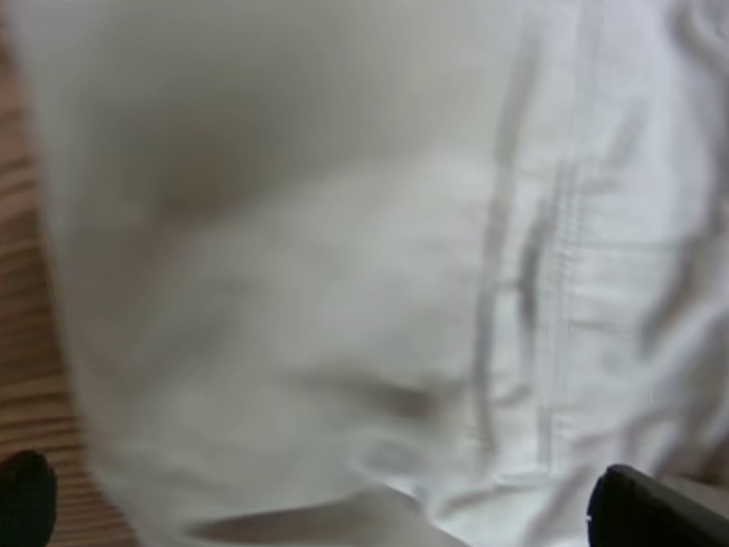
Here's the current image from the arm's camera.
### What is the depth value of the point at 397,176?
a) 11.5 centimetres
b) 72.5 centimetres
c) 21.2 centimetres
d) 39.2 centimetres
c

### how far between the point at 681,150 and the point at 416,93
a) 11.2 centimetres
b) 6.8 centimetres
a

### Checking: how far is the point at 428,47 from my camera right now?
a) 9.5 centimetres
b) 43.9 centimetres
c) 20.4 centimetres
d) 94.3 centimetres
c

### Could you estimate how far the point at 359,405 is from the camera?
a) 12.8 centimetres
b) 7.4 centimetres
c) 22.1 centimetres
c

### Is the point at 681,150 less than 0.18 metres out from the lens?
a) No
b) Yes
a

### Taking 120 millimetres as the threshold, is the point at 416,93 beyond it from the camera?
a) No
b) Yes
b

